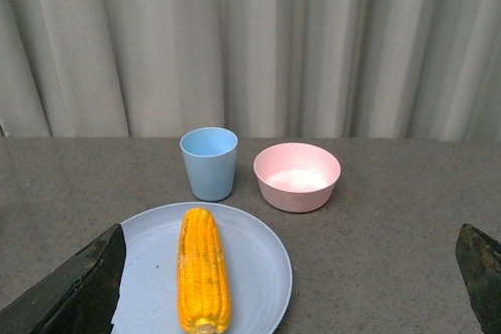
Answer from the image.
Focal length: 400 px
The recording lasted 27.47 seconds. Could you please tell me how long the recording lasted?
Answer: The recording lasted 27.47 seconds.
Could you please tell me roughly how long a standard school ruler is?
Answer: A standard school ruler is about 30 centimetres long.
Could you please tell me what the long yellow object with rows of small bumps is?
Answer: An ear of corn.
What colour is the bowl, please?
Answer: The bowl is pink.
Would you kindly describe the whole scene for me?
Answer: A grey tabletop holds a pale plate with an ear of corn on it, with a blue cup and a pink bowl behind it. Light grey curtains hang in the background, and dark gripper fingers show at the left and right edges.
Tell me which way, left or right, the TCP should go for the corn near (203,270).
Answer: left
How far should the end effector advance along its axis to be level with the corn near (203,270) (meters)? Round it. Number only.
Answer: 0.20
